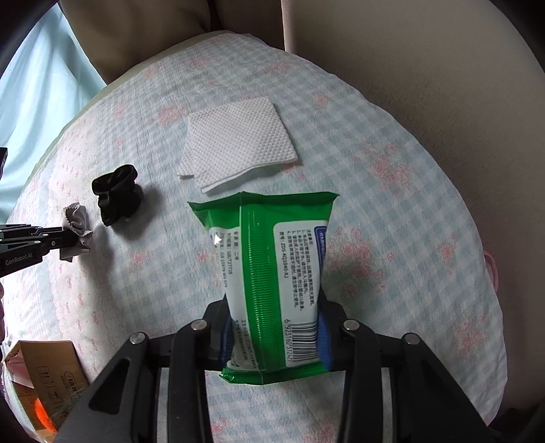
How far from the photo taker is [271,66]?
242mm

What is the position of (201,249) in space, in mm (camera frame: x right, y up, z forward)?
(-63, -14, 175)

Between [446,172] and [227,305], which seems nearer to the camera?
[227,305]

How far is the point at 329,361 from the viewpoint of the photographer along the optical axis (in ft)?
0.208

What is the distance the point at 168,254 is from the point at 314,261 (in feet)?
0.475

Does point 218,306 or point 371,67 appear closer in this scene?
point 218,306

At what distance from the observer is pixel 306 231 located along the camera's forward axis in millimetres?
93

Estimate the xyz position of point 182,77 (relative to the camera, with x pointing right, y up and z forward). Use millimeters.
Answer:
(-159, 269, 262)

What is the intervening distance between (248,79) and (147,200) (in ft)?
0.695

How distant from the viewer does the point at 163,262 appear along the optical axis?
0.175m

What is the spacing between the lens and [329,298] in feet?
0.502

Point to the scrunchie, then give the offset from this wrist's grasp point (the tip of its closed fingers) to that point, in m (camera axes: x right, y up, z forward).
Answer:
[116, 194], offset (-0.153, 0.074, 0.028)

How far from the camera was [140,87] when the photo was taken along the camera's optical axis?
0.274 metres

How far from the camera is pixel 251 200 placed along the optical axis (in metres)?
0.095

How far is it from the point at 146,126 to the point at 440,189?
0.377 meters

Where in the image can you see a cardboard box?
(44,378)

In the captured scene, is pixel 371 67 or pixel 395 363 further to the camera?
pixel 371 67

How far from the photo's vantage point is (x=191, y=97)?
239 mm

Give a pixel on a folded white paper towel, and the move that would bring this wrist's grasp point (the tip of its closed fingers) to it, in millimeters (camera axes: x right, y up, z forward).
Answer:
(235, 143), offset (-41, 129, 70)

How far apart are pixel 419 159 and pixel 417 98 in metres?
0.221
